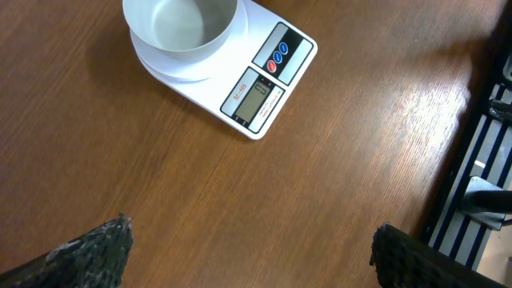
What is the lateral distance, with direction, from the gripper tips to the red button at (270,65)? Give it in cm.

Probably 2 cm right.

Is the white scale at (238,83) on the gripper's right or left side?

The white scale at (238,83)? left.

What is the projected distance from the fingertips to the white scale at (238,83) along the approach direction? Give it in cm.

Around 25 cm forward.

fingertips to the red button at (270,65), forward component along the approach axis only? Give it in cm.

The red button at (270,65) is 27 cm ahead.

